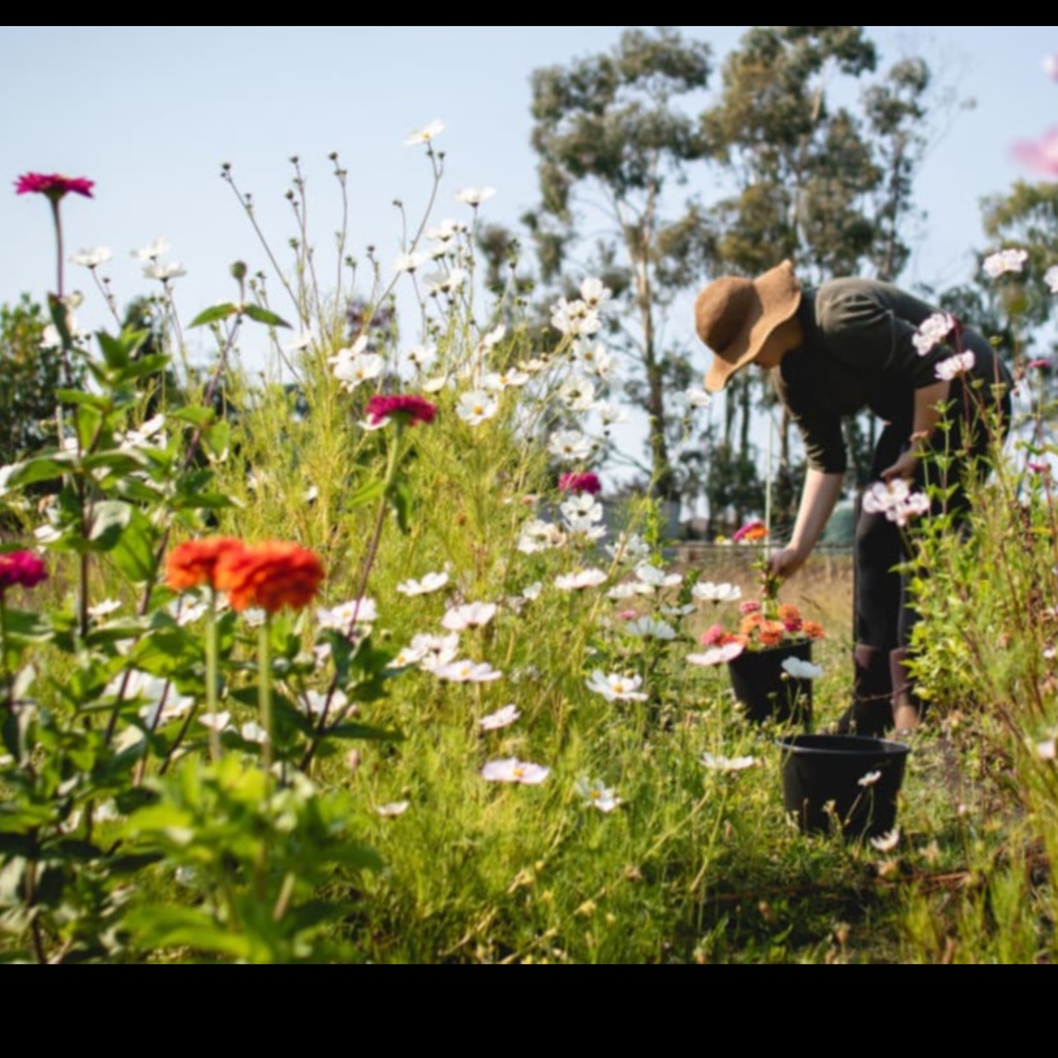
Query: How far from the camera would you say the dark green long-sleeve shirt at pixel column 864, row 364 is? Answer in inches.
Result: The dark green long-sleeve shirt at pixel column 864, row 364 sits about 136.5 inches away.
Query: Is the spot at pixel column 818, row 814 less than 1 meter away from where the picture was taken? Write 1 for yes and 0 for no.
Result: 0
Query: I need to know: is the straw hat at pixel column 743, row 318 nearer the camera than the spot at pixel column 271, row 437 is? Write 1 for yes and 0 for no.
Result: 0
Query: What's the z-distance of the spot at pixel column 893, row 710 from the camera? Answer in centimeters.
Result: 336.7 centimeters, roughly.
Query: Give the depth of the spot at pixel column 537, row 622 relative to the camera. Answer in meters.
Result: Approximately 2.520 meters.
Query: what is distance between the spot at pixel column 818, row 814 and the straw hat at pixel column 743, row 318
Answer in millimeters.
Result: approx 1446 millimeters
